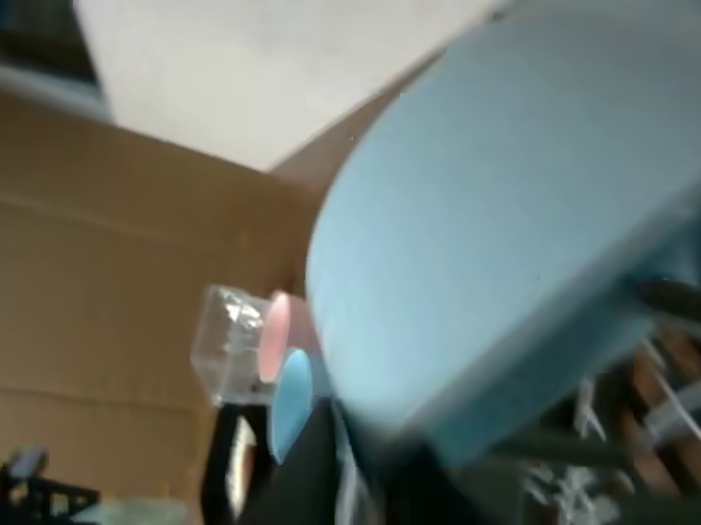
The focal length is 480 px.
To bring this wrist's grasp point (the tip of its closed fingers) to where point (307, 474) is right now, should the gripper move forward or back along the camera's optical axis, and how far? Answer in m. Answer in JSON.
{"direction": "back", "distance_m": 0.032}

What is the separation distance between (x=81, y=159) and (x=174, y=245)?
10.45 inches

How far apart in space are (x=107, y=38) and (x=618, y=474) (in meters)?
0.722

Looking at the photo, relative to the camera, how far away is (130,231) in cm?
105.7

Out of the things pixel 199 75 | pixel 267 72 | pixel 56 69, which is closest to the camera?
pixel 267 72

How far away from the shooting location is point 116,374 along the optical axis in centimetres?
105.3

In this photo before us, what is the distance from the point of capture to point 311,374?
1.011ft

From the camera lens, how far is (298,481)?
2.41 inches

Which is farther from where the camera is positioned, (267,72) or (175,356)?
(175,356)

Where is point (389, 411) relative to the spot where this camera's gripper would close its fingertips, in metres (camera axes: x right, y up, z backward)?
(0.007, 0.008, 0.012)

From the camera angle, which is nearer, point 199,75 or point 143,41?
point 143,41

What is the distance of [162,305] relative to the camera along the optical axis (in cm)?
108.7

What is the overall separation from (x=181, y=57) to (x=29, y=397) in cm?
80.9

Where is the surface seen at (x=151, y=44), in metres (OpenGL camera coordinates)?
(-0.257, 0.283, -0.607)

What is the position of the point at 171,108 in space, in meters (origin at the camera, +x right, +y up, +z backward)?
(-0.327, 0.282, -0.862)

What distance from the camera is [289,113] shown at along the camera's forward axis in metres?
0.723

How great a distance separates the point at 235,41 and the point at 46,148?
0.676 meters

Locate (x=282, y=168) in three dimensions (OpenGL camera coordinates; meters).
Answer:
(-0.143, 0.200, -1.007)

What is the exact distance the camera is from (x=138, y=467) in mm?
1075

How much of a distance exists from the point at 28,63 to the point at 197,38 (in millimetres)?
607

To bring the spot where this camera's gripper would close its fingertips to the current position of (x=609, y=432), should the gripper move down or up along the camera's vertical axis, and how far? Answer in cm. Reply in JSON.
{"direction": "down", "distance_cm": 3.4}

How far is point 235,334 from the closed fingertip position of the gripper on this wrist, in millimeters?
630

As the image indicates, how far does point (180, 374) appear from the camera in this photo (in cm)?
110.5

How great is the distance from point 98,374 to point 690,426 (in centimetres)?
112.0

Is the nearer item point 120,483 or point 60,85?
point 60,85

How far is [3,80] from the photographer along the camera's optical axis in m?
0.958

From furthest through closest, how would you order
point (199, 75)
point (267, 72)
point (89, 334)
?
point (89, 334), point (199, 75), point (267, 72)
